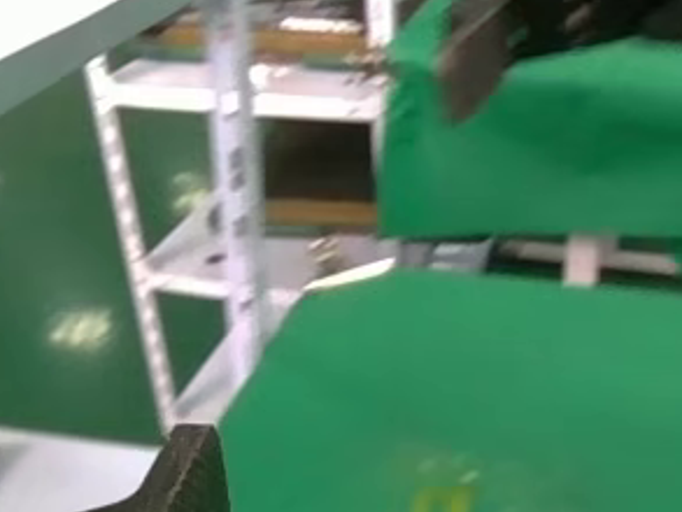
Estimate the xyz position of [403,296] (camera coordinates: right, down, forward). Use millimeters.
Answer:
(49, 31, 764)

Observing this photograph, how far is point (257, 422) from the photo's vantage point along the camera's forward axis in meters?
0.626

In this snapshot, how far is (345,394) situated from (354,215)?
3.572 feet

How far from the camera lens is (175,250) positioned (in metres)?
1.678

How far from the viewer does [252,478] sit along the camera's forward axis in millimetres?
578

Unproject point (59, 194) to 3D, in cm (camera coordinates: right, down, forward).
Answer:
(-75.1, -15.6, 291.3)

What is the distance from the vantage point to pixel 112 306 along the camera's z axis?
236.9cm

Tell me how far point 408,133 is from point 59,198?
5.596 feet

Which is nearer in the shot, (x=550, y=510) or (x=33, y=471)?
(x=550, y=510)

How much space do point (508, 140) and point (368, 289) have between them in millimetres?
706

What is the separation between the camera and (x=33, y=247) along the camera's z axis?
8.651ft

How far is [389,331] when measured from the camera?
2.349 ft

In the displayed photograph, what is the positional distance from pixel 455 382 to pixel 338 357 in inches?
3.24

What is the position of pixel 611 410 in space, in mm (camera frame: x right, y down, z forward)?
(173, 98, 626)

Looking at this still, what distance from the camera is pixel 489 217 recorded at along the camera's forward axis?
4.859 ft

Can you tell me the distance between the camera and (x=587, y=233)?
4.749ft

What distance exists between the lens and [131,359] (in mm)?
2174

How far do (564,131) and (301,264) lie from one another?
1.714 ft

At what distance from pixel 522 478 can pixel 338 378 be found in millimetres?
150
